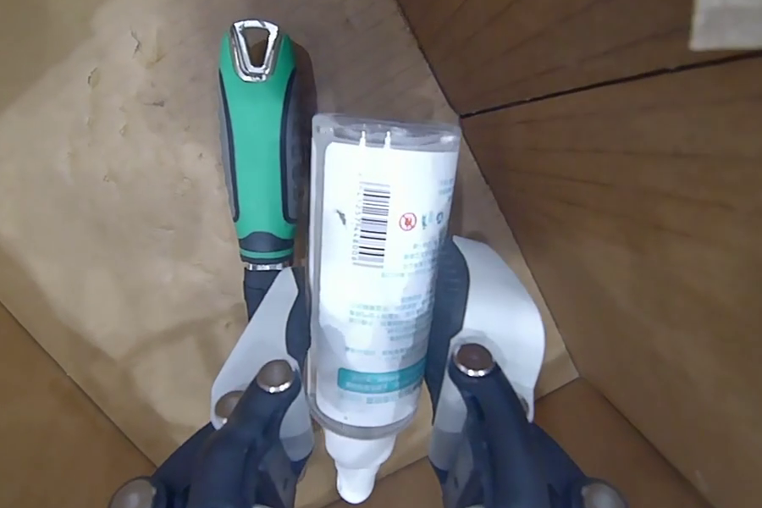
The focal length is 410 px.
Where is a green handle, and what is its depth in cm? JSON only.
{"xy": [258, 121], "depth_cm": 14.5}
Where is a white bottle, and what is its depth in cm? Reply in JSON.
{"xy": [383, 183], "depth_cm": 10.8}
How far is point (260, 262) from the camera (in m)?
0.16
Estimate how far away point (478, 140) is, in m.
0.16
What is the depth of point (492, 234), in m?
0.19
